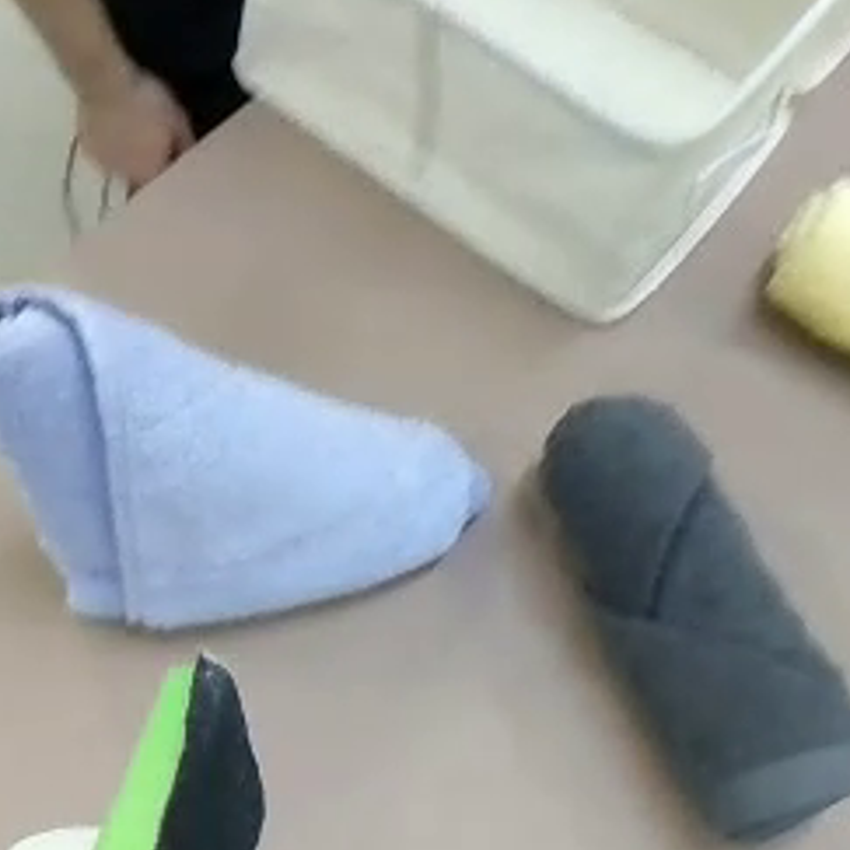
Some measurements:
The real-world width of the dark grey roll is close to 8.2 cm.
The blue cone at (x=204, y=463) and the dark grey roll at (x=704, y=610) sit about 21.6 cm from each other.
